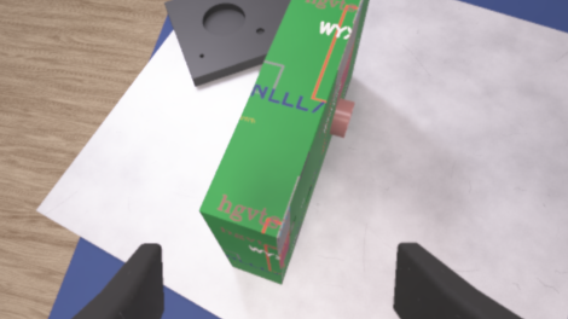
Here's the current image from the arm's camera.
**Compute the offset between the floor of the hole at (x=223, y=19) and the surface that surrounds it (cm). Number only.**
0.9

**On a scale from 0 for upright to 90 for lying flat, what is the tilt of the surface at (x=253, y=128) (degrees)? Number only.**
90

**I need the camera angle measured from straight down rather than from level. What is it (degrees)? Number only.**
26

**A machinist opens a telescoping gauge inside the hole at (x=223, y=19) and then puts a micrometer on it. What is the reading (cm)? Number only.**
4.6

